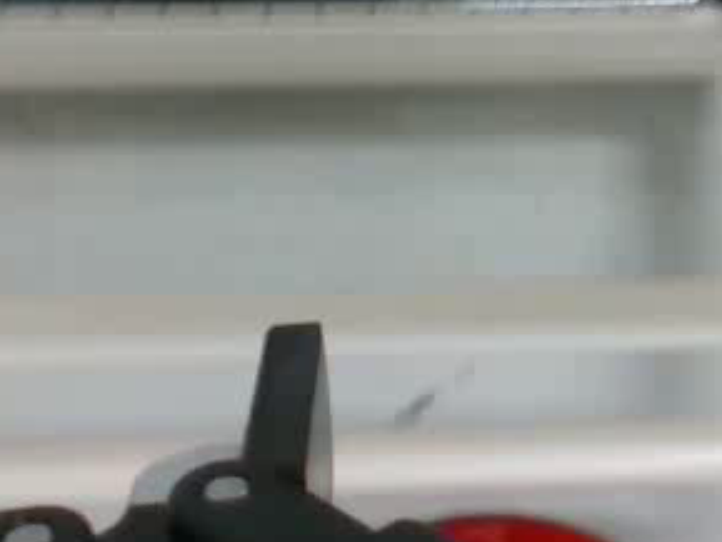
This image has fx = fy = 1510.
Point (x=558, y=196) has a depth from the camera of 66.8cm.
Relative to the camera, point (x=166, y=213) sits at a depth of 66.1cm.
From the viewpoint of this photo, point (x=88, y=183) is 67.0cm away.
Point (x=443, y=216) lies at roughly 66.1cm from the camera.
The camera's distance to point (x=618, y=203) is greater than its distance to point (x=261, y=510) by 53.3cm.
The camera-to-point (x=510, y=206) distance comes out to 66.5cm.
